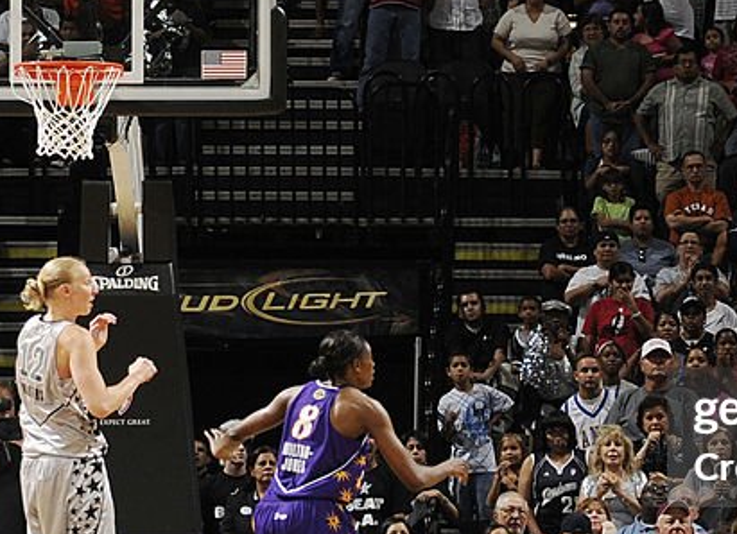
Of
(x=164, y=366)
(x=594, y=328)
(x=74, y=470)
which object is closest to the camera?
(x=74, y=470)

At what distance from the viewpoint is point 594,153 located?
17397 millimetres

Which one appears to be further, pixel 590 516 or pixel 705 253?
pixel 705 253

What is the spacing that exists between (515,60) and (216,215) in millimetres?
2471

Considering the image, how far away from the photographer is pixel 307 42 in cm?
1962

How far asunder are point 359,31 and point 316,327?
3.02 meters

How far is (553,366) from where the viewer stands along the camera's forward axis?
14.9 m

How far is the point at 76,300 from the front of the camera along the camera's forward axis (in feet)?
33.9

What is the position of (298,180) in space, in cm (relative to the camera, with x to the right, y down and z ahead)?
(-52, -65, 1826)

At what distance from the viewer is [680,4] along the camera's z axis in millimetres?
17917

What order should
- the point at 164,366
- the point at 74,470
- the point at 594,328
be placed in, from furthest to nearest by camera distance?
the point at 594,328 → the point at 164,366 → the point at 74,470

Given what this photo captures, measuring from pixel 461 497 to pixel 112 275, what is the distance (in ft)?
9.32

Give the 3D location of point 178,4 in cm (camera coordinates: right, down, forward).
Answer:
(-123, -171, 1585)

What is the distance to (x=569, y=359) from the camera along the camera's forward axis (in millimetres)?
15012

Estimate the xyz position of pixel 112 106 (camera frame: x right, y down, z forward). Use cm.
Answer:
(-134, -84, 1282)

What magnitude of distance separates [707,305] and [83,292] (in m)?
5.69

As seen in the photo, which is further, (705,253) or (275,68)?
(705,253)

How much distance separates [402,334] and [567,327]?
5.84 feet

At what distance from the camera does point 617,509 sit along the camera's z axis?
13550mm

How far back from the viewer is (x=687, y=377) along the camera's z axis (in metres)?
14.2

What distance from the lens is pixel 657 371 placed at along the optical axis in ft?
46.9

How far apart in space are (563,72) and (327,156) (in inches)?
75.3
